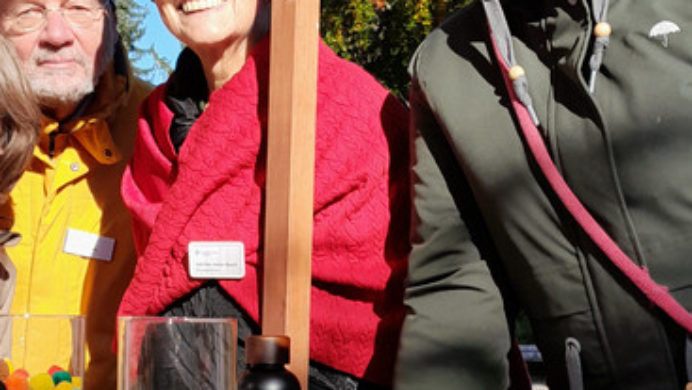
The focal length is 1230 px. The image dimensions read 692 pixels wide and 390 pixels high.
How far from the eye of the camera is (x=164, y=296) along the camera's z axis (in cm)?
219

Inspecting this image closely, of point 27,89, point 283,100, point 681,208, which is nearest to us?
point 681,208

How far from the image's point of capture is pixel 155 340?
52.8 inches

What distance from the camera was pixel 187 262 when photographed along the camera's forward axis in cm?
218

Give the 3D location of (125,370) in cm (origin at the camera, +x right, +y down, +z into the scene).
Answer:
(-24, 19, 136)

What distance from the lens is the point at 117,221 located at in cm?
278

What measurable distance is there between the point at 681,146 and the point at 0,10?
6.06 ft

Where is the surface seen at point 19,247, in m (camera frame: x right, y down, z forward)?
(-0.71, 0.11, 2.70)

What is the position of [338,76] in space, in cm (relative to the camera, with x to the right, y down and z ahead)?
(-1, -22, 230)

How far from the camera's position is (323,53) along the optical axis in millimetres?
2357

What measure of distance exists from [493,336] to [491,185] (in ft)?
0.81

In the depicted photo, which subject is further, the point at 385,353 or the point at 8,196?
the point at 8,196

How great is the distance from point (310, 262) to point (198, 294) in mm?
275

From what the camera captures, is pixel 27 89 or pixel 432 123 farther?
pixel 27 89

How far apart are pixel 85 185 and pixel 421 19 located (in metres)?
12.3

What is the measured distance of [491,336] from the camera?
76.5 inches

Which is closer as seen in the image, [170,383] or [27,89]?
[170,383]

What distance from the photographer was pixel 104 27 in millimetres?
2993

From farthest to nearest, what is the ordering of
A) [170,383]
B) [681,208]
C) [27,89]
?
[27,89]
[681,208]
[170,383]

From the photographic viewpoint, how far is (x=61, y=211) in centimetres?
276

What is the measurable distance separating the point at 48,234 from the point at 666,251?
148 centimetres

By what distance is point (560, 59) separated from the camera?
5.96 feet

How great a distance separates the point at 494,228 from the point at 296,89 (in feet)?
1.32
